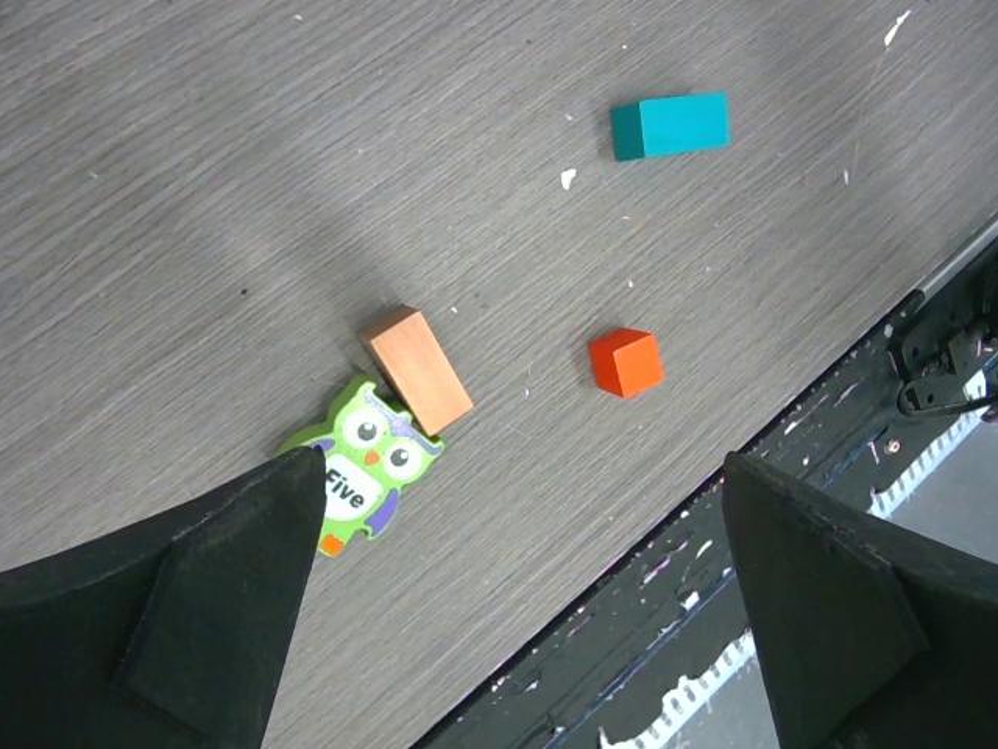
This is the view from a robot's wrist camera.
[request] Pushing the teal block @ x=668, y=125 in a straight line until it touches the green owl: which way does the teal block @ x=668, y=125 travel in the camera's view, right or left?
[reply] Left
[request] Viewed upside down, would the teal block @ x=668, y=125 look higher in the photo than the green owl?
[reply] No
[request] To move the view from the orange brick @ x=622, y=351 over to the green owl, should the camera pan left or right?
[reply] Left
